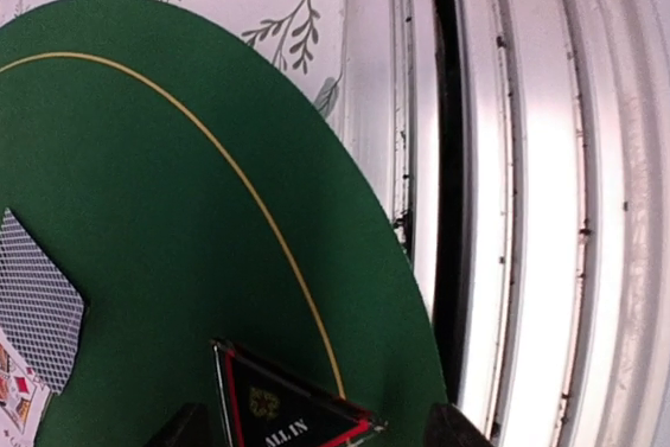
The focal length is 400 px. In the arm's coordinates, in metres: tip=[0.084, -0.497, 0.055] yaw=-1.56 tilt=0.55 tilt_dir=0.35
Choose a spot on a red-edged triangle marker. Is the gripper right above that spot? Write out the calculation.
Red-edged triangle marker: pixel (287, 426)
Where the gripper would land: (343, 376)
Offset right in the image ≈ -0.019 m
Offset up in the image ≈ -0.020 m
Image right, in the arm's axes = (cos(yaw), sin(yaw)) = (cos(-1.56), sin(-1.56)) = (0.011, -1.000)
Image up, in the arm's axes = (-sin(yaw), cos(yaw)) = (1.000, 0.011)
Move = offset right * image right + offset up * image up = -0.019 * (0.011, -1.000) + (-0.020) * (1.000, 0.011) = (-0.020, 0.019) m
Goal = tip + move = (0.084, -0.497) + (-0.020, 0.019) = (0.064, -0.478) m
Distance to move = sqrt((-0.020)^2 + 0.019^2) = 0.028 m
Lined up (within 0.02 m)? 0.028 >= 0.02, so no
